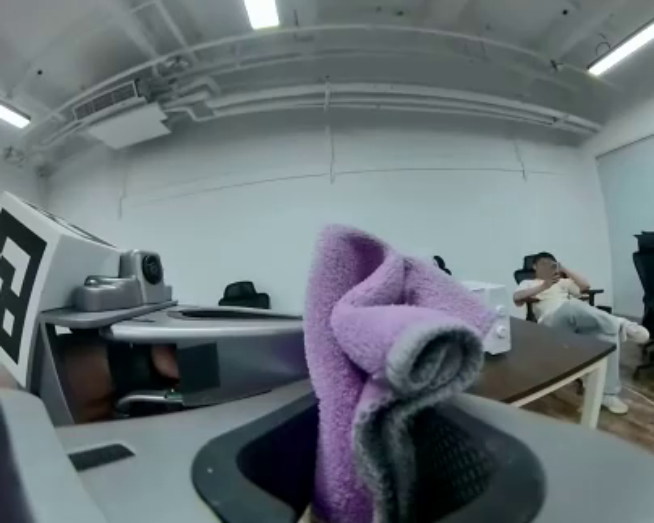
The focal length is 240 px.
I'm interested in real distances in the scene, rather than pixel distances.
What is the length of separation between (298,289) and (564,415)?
251.7cm

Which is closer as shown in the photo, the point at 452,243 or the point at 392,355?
the point at 392,355

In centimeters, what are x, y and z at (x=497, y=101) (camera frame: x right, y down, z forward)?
(174.4, -176.2, 194.1)

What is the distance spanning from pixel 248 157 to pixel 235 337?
9.511 feet

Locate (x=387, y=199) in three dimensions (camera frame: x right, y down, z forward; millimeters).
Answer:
(634, -663, 2509)

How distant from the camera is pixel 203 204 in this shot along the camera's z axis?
260.4 cm

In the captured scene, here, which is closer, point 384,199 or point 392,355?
point 392,355

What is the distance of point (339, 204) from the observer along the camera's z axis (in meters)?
2.53

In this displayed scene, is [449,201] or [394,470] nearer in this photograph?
[394,470]

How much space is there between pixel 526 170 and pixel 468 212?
46.30 inches

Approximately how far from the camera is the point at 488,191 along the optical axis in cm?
245.6

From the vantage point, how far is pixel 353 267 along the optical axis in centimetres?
11.6

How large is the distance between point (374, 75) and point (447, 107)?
2.804 ft

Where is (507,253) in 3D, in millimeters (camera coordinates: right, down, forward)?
(2115, -107, 2397)

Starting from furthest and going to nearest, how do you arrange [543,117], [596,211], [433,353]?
[596,211] > [543,117] > [433,353]

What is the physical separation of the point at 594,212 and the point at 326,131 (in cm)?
408.6

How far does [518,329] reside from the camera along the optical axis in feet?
2.92

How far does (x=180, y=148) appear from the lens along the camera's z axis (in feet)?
8.69

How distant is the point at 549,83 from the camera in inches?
80.32

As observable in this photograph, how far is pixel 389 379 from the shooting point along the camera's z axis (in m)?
0.06

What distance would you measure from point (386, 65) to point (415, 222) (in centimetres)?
178.0

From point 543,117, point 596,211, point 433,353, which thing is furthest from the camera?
point 596,211

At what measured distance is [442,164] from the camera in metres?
2.51
